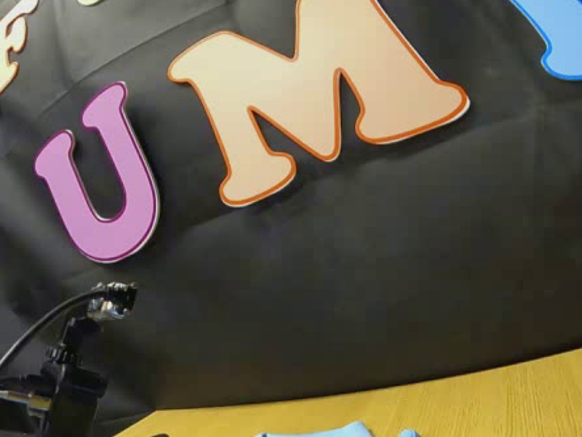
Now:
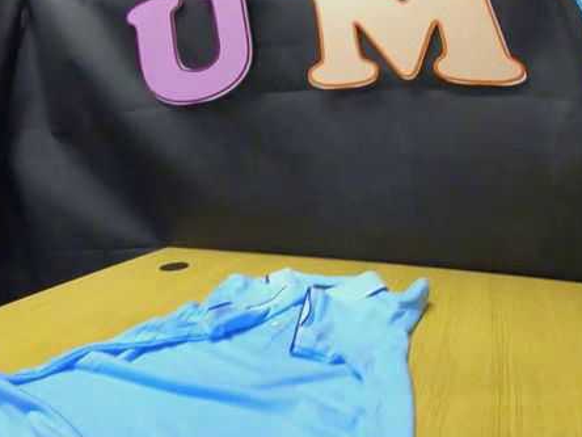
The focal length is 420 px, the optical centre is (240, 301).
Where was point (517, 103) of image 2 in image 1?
[472, 139]
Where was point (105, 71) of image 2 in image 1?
[35, 235]
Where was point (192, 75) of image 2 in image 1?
[110, 226]
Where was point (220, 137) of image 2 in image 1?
[160, 293]
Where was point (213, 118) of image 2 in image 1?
[146, 273]
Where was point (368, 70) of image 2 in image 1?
[283, 165]
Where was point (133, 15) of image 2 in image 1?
[38, 165]
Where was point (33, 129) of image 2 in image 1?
out of view
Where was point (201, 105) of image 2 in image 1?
[130, 260]
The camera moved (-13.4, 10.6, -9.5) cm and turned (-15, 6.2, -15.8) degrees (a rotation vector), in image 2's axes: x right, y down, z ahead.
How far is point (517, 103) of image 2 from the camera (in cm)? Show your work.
In image 1: (472, 139)
Lens distortion: too large to triangulate
Depth ~ 49.1 cm
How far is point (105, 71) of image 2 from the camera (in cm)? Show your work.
In image 1: (35, 235)
Lens distortion: too large to triangulate
Depth ~ 76.5 cm
